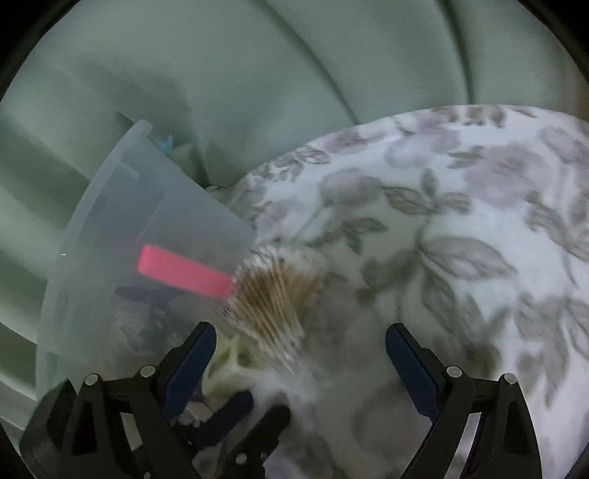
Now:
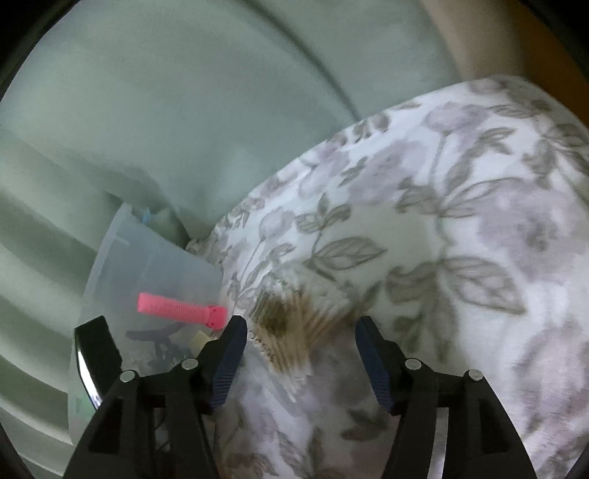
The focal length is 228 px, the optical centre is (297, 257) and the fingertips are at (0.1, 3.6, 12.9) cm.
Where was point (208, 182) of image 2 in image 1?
[258, 120]
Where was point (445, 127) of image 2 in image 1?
[563, 153]
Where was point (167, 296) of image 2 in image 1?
[179, 252]
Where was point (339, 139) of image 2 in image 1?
[447, 114]
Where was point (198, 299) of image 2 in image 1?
[219, 263]
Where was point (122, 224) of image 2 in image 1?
[132, 148]
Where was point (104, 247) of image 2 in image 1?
[101, 175]
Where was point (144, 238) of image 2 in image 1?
[159, 172]
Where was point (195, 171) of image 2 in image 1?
[246, 100]
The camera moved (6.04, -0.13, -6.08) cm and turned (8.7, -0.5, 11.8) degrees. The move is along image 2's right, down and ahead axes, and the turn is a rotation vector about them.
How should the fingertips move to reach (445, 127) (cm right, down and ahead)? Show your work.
In image 1: (563, 153)
Lens distortion: too large to triangulate
Estimated depth ~ 13.2 cm
Right of the camera ~ 11.9 cm
Down from the camera ~ -10.5 cm
Offset = (right, down, depth) - fingertips = (11.9, -10.5, 13.2) - (0.1, 3.6, 12.9) = (11.8, -14.1, 0.3) cm
Would the fingertips close on that exact spot? no
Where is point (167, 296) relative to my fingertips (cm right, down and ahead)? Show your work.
In image 1: (179, 252)
Lens distortion: too large to triangulate
Estimated depth ~ 23.2 cm
Right of the camera ~ -15.3 cm
Down from the camera ~ 4.5 cm
Offset = (right, down, depth) - fingertips = (-15.3, 4.5, 23.2) - (0.1, 3.6, 12.9) = (-15.4, 0.9, 10.3) cm
Would the fingertips close on that exact spot? no
